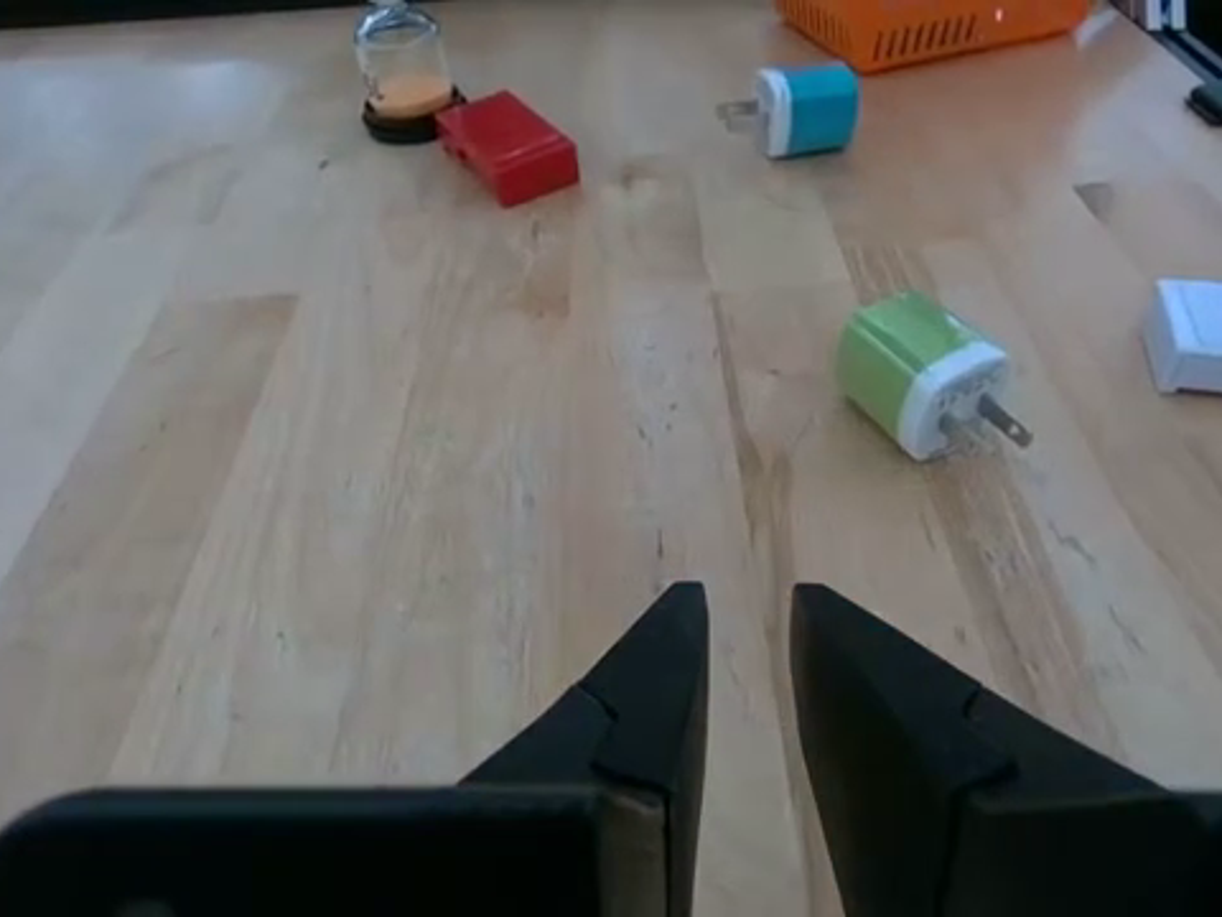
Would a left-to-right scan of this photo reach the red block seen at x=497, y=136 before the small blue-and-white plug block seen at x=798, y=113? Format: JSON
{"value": "yes"}

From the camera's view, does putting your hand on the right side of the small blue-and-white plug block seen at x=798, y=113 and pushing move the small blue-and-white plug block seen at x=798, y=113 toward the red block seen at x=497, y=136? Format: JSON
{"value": "yes"}

